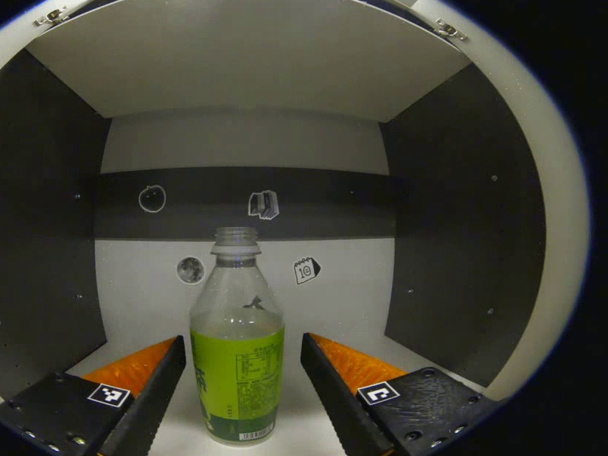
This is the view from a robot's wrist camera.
Say how far pixel column 253, row 373 is from pixel column 138, row 293. Report lengths in cm. Answer: Close to 26.2 cm.
Please compute the straight-line distance between pixel column 442, row 311 and pixel column 85, row 208. Report lengths in cm. Answer: Looks like 50.4 cm.
What distance is pixel column 138, row 293 from the camera at? Report lengths in cm. Answer: About 26.6 cm from the camera.
Need the farther of pixel column 343, row 66 and pixel column 253, row 373 from the camera. Answer: It's pixel column 343, row 66.
Find out if pixel column 442, row 311 is farther than 40 cm from the camera
Write 1 for yes and 0 for no. Answer: 0
distance from camera to pixel column 85, row 208? Report lengths in cm. Answer: About 22.1 cm from the camera.
How much distance separates the camera from pixel column 201, row 275? Report lengths in cm. Answer: It's roughly 29.6 cm from the lens.
